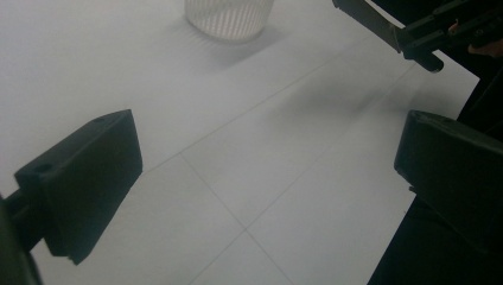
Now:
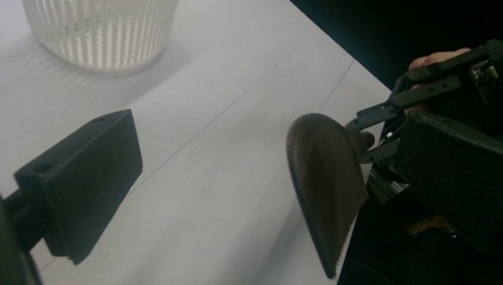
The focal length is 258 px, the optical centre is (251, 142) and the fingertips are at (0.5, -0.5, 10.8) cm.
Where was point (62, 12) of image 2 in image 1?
[205, 1]
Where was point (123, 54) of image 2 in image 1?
[237, 28]
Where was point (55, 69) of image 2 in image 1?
[195, 37]
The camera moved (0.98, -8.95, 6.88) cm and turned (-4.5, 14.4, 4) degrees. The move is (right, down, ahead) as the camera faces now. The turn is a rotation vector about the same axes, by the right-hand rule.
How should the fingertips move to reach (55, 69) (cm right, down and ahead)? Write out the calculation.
Same point in image 1: (195, 37)
Lens distortion: small
Without the rotation = (195, 37) rotated by (4.5, -14.4, -4) degrees = (108, 8)
Parallax in y = 8 - 69 = -61 px
Pixels from centre = 8 - 142 = -134 px
Depth = (focal length * move down - pixels from centre * move ahead) / parallax = (258 * (-8.95) - (-134) * 6.88) / (-61) = (-2309.1 - (-921.92)) / (-61) = -1387.18 / (-61) = 22.7 cm
Right of the camera: about -17.4 cm
Down from the camera: about -6.5 cm
Offset = (right, down, depth) - fingertips = (-17.4, -6.5, 22.7) - (0.5, -0.5, 10.8) = (-17.9, -6.0, 11.9) cm
Between the fingers? no
